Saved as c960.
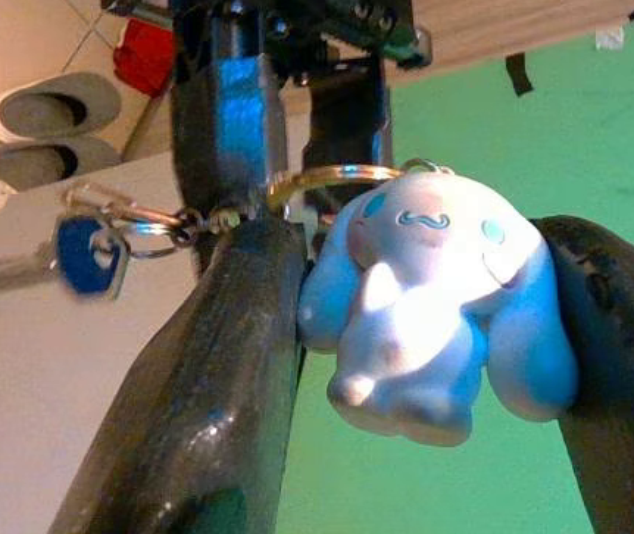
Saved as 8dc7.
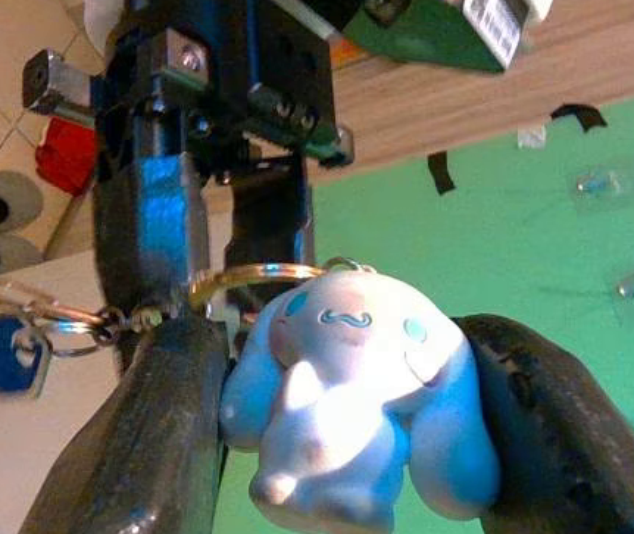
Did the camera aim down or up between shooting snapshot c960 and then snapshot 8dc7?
up
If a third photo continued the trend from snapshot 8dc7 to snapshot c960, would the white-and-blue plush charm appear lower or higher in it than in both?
higher
